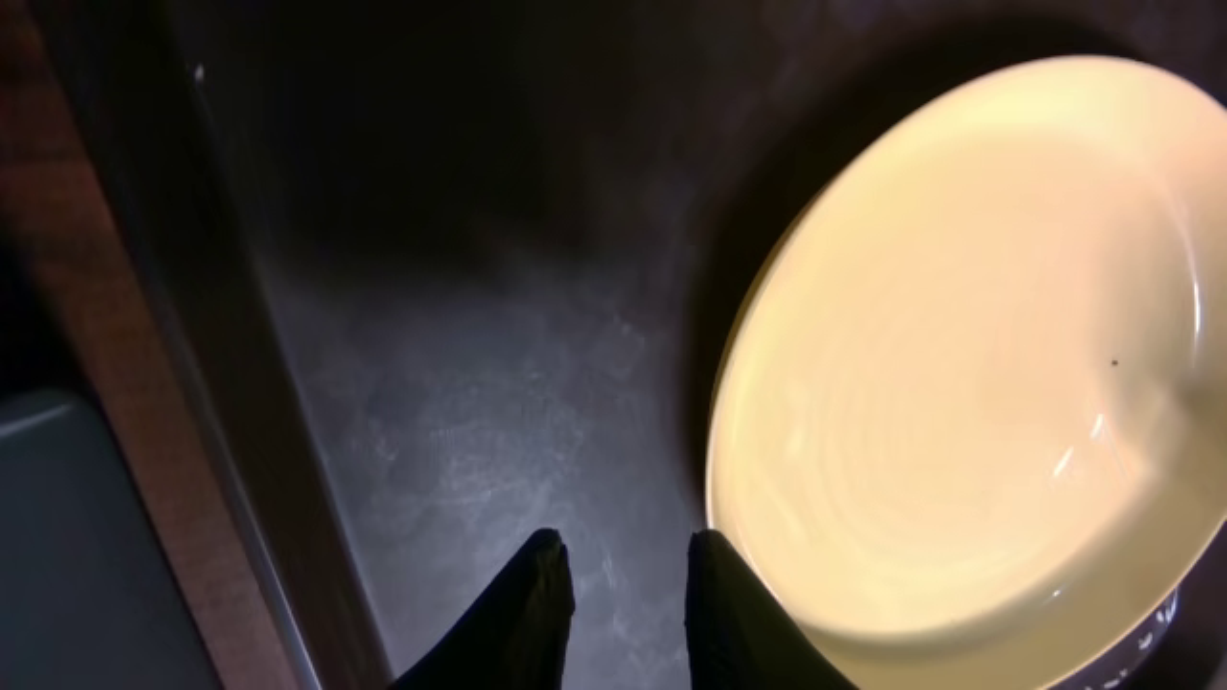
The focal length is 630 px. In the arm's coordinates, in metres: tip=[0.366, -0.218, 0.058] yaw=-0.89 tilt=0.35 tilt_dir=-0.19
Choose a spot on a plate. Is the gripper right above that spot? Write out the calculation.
Plate: pixel (969, 462)
Spot straight below the gripper: (545, 426)
Error right in the image ≈ 0.127 m
Error up in the image ≈ -0.021 m
Image right, in the arm's axes = (cos(yaw), sin(yaw)) = (cos(-0.89), sin(-0.89)) = (0.629, -0.777)
Image up, in the arm's axes = (-sin(yaw), cos(yaw)) = (0.777, 0.629)
Move = error right · image right + error up · image up = 0.127 · (0.629, -0.777) + (-0.021) · (0.777, 0.629) = (0.064, -0.112) m
Target = tip + move = (0.366, -0.218) + (0.064, -0.112) = (0.430, -0.330) m
Distance to move = √(0.064² + (-0.112)²) = 0.129 m
Lined up (within 0.02 m)? 0.129 ≥ 0.02, so no
